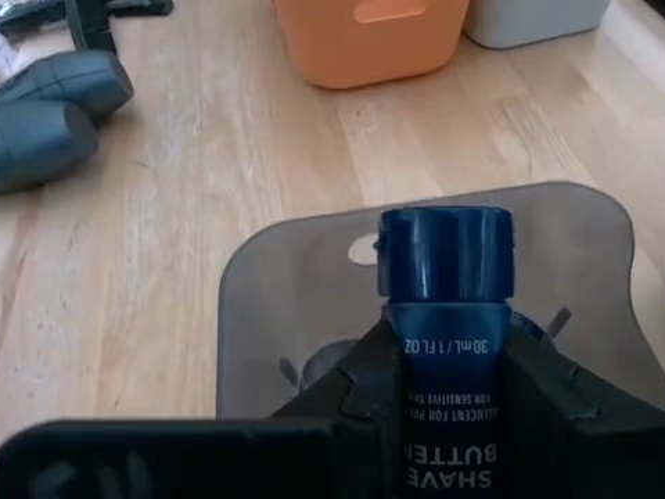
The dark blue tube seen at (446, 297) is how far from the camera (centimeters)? 8.3 cm
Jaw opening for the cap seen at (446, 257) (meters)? 0.017 m
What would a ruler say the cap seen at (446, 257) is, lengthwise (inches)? 1.0 in
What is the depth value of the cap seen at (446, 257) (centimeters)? 8.3 cm
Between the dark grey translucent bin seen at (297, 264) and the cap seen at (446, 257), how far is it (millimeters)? 105 mm
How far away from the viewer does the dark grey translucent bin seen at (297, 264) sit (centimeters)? 17.7 cm
